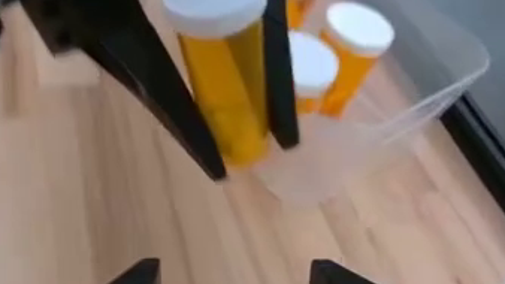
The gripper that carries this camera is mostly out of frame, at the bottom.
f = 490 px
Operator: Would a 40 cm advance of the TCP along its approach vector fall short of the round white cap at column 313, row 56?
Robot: no
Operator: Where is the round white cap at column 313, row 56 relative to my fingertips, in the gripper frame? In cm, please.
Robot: Shift 5.5 cm right, 3.2 cm up and 18.6 cm forward.
